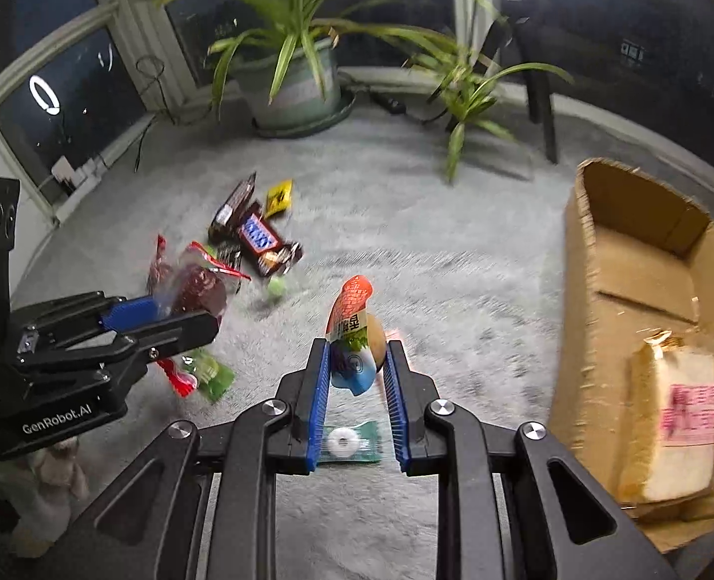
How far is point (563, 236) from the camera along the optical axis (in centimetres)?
21.8

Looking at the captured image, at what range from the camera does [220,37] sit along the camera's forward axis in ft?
1.479

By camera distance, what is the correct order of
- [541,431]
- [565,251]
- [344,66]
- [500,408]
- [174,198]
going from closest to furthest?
[541,431] → [500,408] → [565,251] → [174,198] → [344,66]

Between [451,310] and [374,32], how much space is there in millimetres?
297

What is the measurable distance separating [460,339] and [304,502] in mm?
143

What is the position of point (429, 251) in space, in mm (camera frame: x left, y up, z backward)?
(-56, 30, -233)

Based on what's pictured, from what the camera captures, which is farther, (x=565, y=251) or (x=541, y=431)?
(x=565, y=251)

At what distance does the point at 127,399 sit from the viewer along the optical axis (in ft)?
0.659

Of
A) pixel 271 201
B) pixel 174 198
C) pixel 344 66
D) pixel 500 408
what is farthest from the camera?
pixel 344 66

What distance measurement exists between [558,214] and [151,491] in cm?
31.6

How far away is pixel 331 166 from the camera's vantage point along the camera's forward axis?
1.022 ft

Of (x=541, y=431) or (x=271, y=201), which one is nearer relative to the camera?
(x=541, y=431)

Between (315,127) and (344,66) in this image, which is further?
(344,66)

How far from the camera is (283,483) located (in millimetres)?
158

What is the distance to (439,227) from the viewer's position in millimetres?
244

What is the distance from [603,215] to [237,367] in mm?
327

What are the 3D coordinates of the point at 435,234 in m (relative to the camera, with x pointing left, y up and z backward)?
(-0.064, 0.044, -0.240)

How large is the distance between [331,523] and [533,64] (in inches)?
15.23

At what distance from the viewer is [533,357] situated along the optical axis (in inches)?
6.87

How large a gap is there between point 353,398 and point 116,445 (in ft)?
0.709

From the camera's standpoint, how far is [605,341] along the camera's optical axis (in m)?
0.161

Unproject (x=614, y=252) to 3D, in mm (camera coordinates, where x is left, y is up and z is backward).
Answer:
(-218, 28, -191)

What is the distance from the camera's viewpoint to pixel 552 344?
0.575 ft
